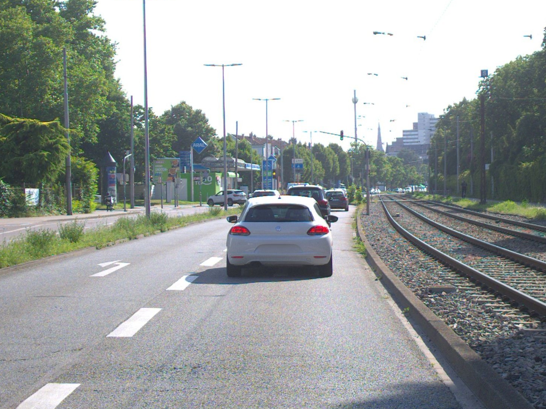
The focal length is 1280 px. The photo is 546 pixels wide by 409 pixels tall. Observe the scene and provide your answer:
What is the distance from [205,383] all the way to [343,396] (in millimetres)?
1232

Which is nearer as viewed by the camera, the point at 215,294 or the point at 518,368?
the point at 518,368

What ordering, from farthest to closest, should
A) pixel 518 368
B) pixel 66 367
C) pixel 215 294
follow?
1. pixel 215 294
2. pixel 66 367
3. pixel 518 368

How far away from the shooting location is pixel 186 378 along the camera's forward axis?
1046 centimetres

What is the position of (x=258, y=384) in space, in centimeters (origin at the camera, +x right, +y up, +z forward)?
(-12, -141, 1008)

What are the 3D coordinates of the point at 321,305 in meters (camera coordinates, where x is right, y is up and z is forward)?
(0.65, -1.34, 17.13)

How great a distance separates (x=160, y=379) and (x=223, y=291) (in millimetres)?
9139

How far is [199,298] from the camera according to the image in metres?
18.1

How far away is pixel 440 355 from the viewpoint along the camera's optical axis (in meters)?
12.0

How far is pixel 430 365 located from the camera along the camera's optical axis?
11392 mm

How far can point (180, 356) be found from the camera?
12071mm

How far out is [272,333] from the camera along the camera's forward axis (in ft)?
44.8

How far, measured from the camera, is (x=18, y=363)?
11325 mm

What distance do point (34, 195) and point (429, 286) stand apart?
196 ft

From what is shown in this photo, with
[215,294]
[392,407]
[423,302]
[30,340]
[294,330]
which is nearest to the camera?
[392,407]

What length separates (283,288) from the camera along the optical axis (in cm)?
2003

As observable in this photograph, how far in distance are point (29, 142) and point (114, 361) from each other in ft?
230

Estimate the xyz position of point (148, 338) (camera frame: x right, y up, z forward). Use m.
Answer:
(-1.29, -1.38, 13.32)

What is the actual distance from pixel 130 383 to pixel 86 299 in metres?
7.82

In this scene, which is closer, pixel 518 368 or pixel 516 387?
pixel 516 387

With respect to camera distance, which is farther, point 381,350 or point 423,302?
point 423,302

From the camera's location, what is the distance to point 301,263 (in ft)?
67.2

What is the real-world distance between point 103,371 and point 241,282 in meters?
9.94
